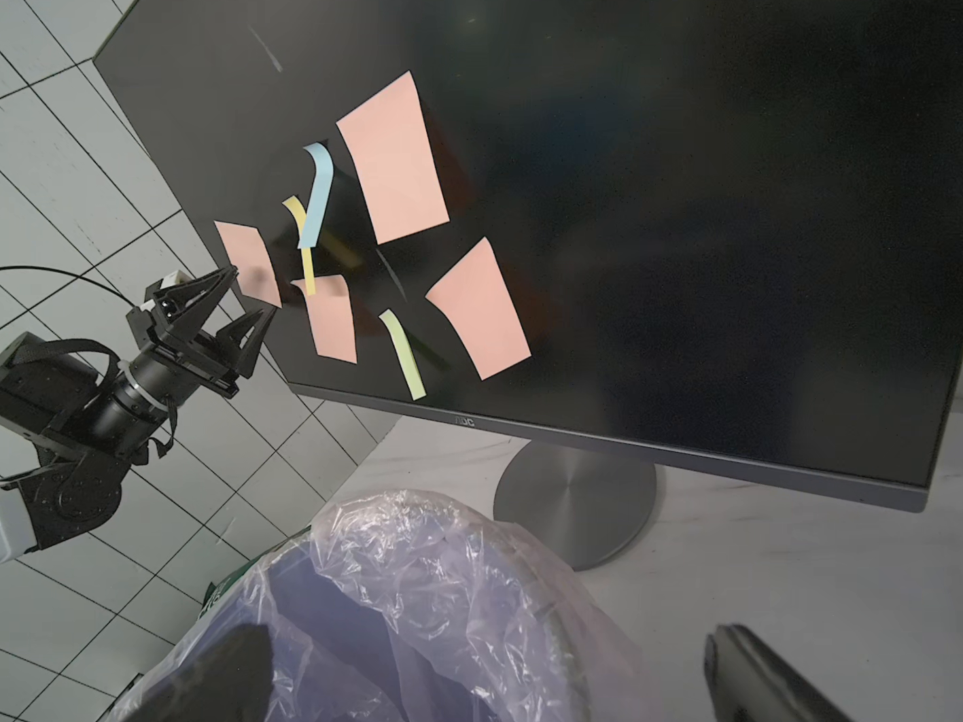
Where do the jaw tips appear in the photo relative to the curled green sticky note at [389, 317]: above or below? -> below
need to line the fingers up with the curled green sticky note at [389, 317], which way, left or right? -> left
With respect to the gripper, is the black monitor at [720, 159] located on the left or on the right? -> right
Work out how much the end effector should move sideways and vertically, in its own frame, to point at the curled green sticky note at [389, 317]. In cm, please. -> left by 9.3, down by 3.9
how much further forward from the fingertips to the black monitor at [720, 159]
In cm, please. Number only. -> 15.1
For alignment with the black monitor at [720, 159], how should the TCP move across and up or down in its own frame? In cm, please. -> right by 9.5, up by 8.2
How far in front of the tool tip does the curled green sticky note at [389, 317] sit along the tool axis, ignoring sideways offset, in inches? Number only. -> 12.6
